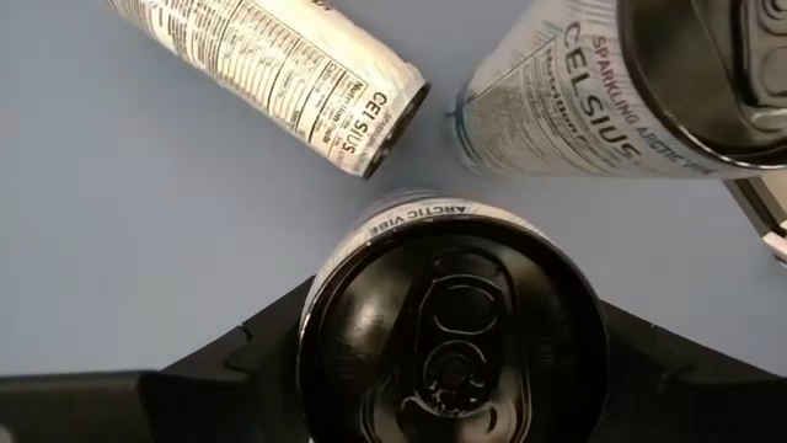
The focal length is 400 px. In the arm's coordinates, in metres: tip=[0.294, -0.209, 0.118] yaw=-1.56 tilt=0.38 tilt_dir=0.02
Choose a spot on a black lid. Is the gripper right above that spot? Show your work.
Black lid: at (451, 350)
Where the gripper would land: (433, 295)
Gap right in the picture ≈ 0.001 m
Gap up in the picture ≈ -0.005 m
Picture right, in the arm's axes = (cos(yaw), sin(yaw)) = (cos(-1.56), sin(-1.56)) = (0.011, -1.000)
Picture up, in the arm's axes = (-sin(yaw), cos(yaw)) = (1.000, 0.011)
Move = gap right · picture right + gap up · picture up = 0.001 · (0.011, -1.000) + (-0.005) · (1.000, 0.011) = (-0.005, -0.001) m
New position = tip + move = (0.294, -0.209) + (-0.005, -0.001) = (0.289, -0.210) m
Distance to move = √((-0.005)² + (-0.001)²) = 0.005 m
Lined up (within 0.02 m)? 0.005 < 0.02, so yes
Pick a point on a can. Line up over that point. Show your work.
Can: at (283, 49)
Where the gripper would land: (433, 295)
Gap right in the picture ≈ -0.054 m
Gap up in the picture ≈ 0.090 m
Picture right, in the arm's axes = (cos(yaw), sin(yaw)) = (cos(-1.56), sin(-1.56)) = (0.011, -1.000)
Picture up, in the arm's axes = (-sin(yaw), cos(yaw)) = (1.000, 0.011)
Move = gap right · picture right + gap up · picture up = -0.054 · (0.011, -1.000) + 0.090 · (1.000, 0.011) = (0.089, 0.055) m
New position = tip + move = (0.294, -0.209) + (0.089, 0.055) = (0.383, -0.154) m
Distance to move = √(0.089² + 0.055²) = 0.105 m
Lined up already (within 0.02 m)? 0.105 ≥ 0.02, so no
